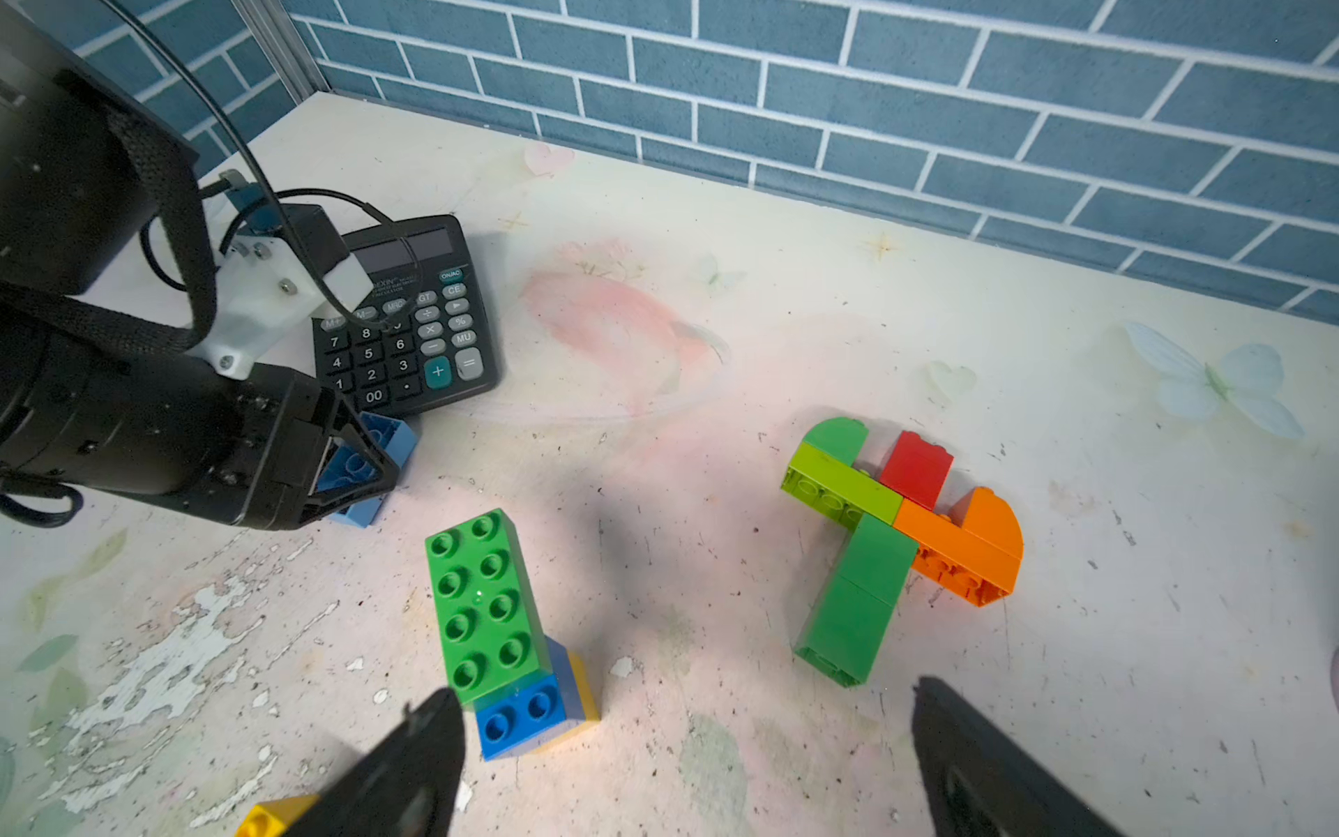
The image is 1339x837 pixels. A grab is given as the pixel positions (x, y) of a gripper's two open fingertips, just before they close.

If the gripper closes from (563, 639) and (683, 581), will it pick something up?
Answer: No

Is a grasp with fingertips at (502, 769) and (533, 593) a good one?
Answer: No

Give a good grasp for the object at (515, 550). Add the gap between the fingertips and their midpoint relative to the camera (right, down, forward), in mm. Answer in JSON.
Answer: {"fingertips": [[440, 664], [568, 601]], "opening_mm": 55, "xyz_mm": [-72, 78, 198]}

